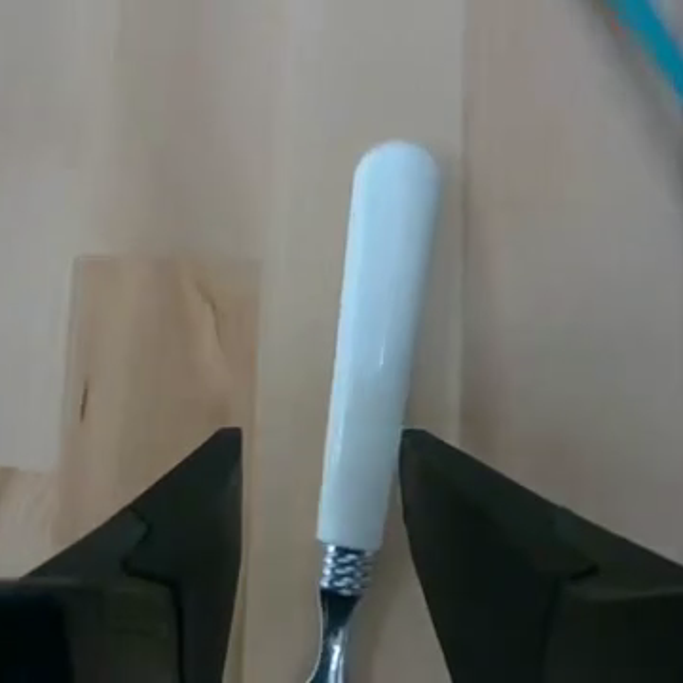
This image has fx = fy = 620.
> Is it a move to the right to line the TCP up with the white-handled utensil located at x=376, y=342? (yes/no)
Yes
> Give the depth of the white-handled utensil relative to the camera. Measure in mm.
130
